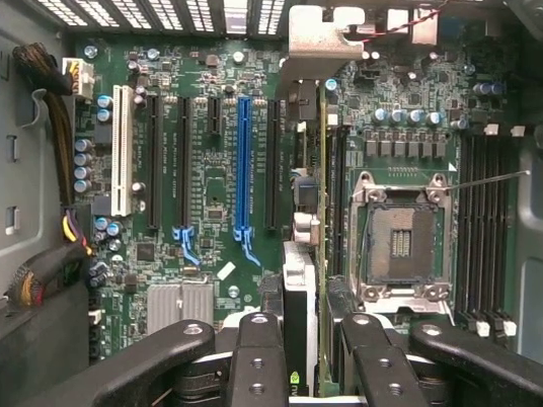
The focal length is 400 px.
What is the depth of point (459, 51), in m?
0.294
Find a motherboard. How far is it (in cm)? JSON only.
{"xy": [198, 171], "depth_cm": 27.8}
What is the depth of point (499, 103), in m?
0.298
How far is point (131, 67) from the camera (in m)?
0.264
